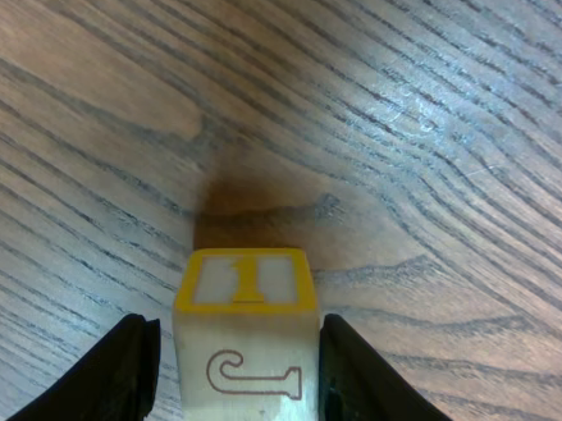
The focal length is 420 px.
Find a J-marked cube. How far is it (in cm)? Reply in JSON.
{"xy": [246, 316], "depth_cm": 8.0}
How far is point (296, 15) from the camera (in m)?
0.094
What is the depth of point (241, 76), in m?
0.099
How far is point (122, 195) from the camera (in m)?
0.110
